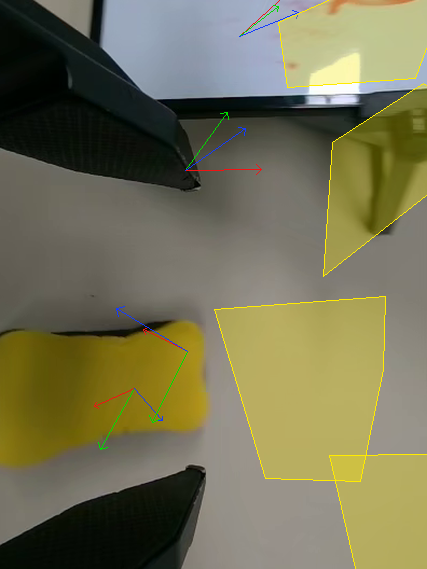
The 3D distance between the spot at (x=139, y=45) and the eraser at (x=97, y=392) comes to 12.4 cm.
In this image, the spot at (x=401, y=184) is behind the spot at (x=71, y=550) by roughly 8.2 cm.
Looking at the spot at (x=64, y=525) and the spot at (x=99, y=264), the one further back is the spot at (x=99, y=264).
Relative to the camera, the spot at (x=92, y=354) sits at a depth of 14.4 cm.
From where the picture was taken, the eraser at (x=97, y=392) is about 14.4 cm away.
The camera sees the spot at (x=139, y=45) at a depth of 15.4 cm.
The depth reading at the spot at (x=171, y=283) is 16.8 cm.
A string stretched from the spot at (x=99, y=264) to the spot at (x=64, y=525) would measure 9.4 cm.
